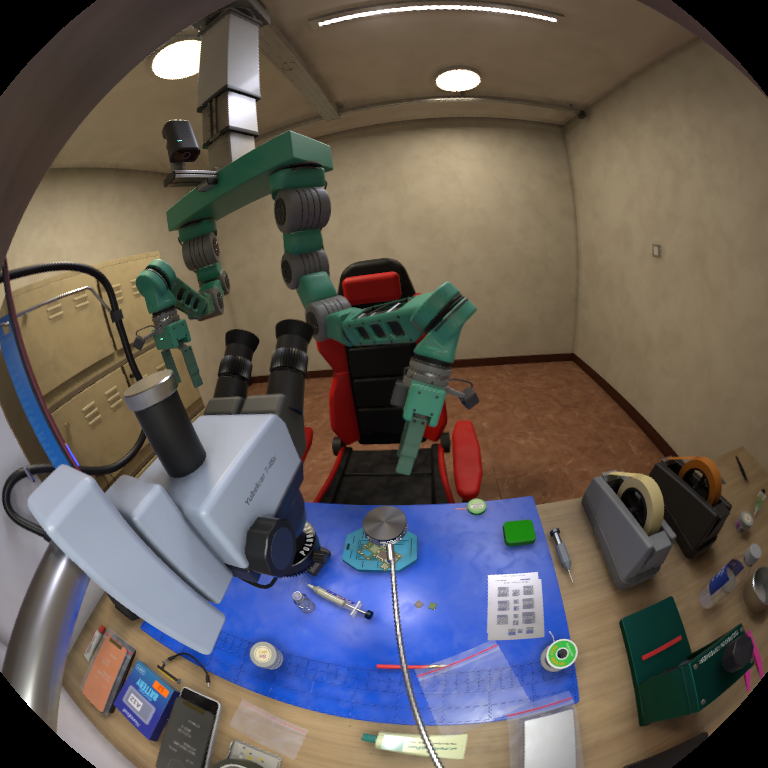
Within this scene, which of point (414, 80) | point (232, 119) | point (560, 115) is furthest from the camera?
point (560, 115)

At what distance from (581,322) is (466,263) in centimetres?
131.2

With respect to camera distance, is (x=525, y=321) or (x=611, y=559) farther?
(x=525, y=321)

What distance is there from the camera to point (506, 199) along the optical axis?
207.8cm

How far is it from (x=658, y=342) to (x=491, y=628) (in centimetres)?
203.7

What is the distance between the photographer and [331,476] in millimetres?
1009

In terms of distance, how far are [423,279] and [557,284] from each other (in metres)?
1.338

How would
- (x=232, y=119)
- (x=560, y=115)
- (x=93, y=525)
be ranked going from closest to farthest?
(x=93, y=525)
(x=232, y=119)
(x=560, y=115)

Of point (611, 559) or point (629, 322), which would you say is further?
point (629, 322)

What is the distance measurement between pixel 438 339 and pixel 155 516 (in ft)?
1.209

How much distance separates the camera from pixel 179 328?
497 millimetres

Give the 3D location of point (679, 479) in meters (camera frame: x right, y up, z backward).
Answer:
(0.545, -0.176, -0.311)

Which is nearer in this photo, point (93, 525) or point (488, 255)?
point (93, 525)

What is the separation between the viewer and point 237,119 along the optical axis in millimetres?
506

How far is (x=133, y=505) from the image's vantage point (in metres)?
0.094

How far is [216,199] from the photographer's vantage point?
59.2cm

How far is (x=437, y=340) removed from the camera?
392 mm

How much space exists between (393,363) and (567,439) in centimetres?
139.7

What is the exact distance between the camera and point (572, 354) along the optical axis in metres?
2.629

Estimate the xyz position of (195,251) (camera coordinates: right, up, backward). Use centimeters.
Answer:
(-62.8, 44.1, -75.0)

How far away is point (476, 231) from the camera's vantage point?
226.3 centimetres

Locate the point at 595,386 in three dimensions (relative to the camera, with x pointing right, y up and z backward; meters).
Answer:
(1.916, -0.023, -2.135)

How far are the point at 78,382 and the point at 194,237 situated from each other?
89.9 cm
